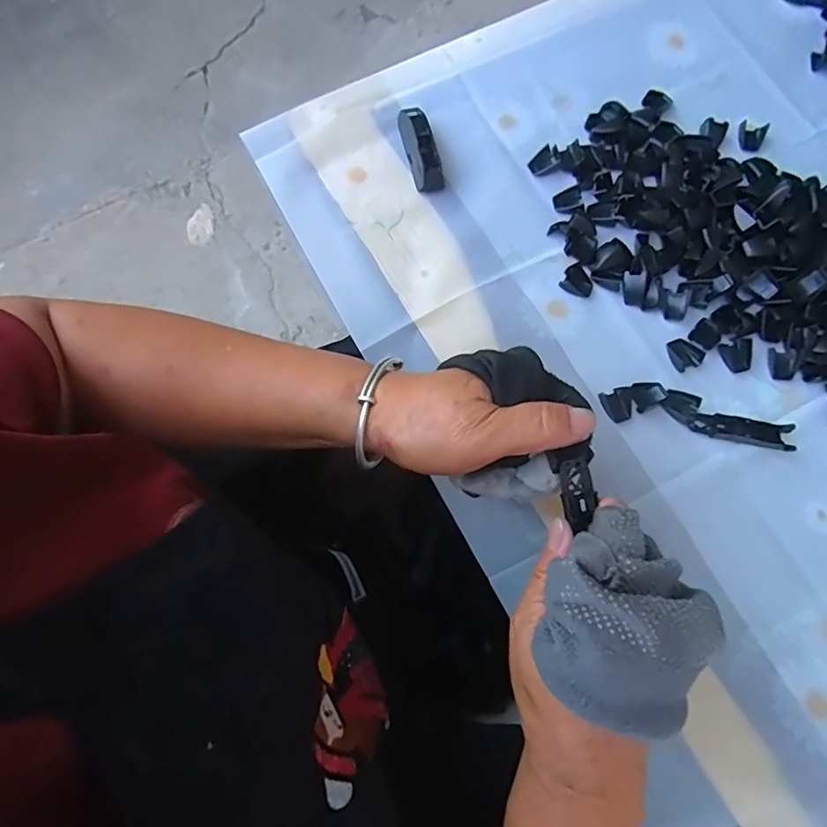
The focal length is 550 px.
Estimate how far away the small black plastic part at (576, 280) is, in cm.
40.5
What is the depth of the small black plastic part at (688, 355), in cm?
38.9
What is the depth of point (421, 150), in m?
0.422
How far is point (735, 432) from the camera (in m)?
0.363
